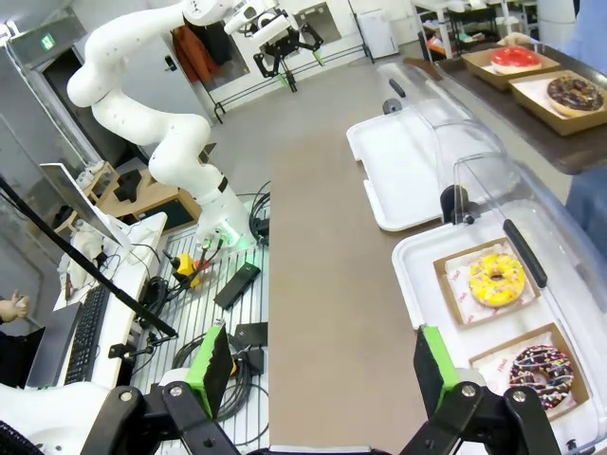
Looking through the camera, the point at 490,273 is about 48.0 centimetres away.
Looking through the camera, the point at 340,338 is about 55.6 centimetres away.
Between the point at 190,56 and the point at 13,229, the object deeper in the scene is the point at 190,56.
